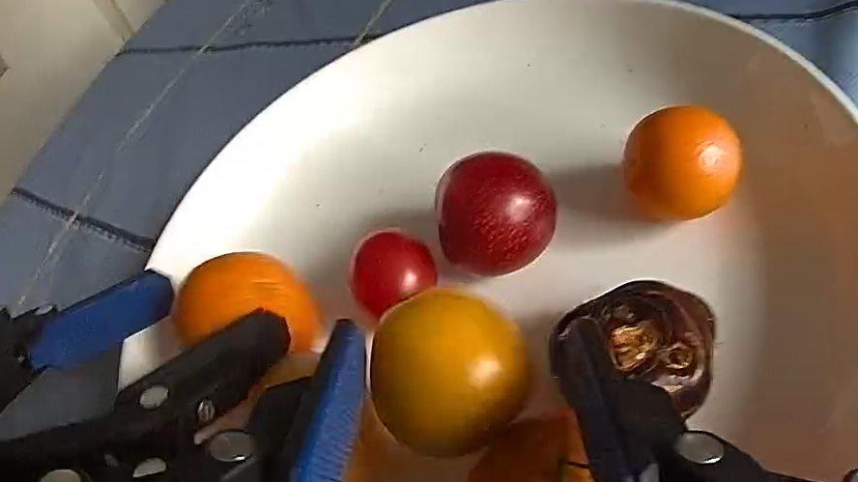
> From the camera's view, does the orange near column 682, row 165 sit to the right or to the left of the red fruit near column 494, row 204?
Options: right | left
right
> Is a gripper opening of 8 centimetres too small to fit around the red fruit near column 494, row 204?
Options: No | Yes
No
> which direction does the white plate near column 805, row 269 need to be dragged to reach the red fruit near column 494, row 204, right or left?
Options: right | left
left
> Which direction in the image, down or up, should the white plate near column 805, row 269 be moved toward the orange near column 682, row 165?
Options: up | down
up
